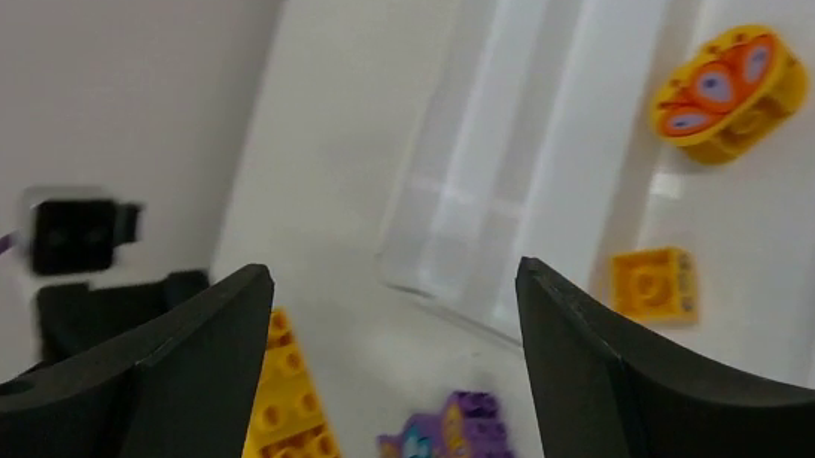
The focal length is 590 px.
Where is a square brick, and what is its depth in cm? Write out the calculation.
Position in the image: (656, 284)
Opposite edges: (610, 285), (698, 285)
Size in pixels = 698 − 610 = 88 px
Actual size ≈ 3.9 cm
Distance = focal length × actual size / size in pixels = 590 × 3.9 / 88 = 26.1 cm
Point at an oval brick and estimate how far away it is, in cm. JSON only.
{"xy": [726, 91], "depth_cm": 25.5}
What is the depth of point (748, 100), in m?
0.247
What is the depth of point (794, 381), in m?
0.235
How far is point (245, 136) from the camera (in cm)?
75.6
